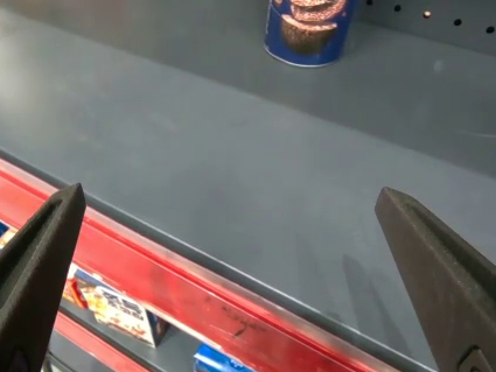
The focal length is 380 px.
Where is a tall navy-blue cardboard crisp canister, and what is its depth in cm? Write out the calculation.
Position in the image: (307, 22)
Endpoints: (266, 33), (346, 33)
Size in the image = 346 - 266 = 80 px
Physical size ≈ 6.1 cm
Distance from the camera = focal length * physical size / size in the image = 380 * 6.1 / 80 = 29.0 cm
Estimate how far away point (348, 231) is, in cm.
21.0
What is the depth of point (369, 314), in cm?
18.2
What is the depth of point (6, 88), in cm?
28.7
